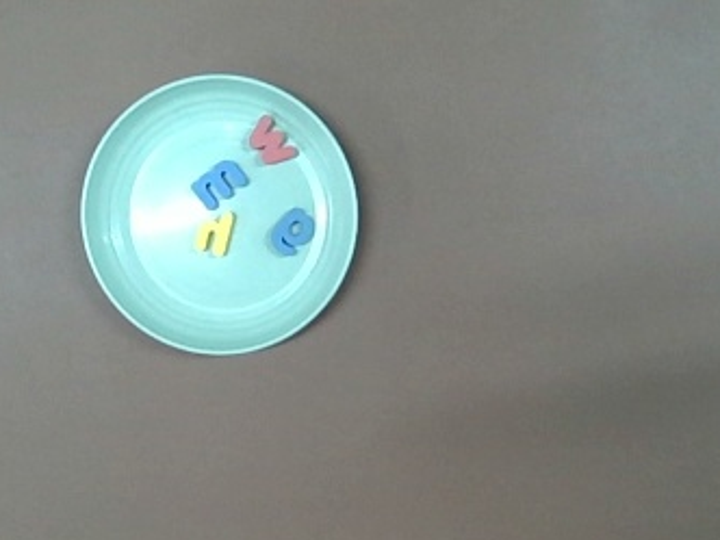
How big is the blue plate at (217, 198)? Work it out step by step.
Physical span ≈ 20.0 cm
Edge pixels: (121, 116), (318, 312)
Span in the image = √((318 − 121)² + (312 − 116)²) = 278 px
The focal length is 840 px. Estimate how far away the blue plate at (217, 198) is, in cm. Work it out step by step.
Distance from the camera = focal length × physical span ÷ span in the image = 840 × 20.0 ÷ 278 = 60.4 cm
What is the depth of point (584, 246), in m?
0.629
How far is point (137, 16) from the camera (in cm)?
61.4
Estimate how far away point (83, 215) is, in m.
0.607
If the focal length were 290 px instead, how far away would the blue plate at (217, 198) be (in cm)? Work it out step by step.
Distance from the camera = focal length × physical span ÷ span in the image = 290 × 20.0 ÷ 278 = 20.9 cm
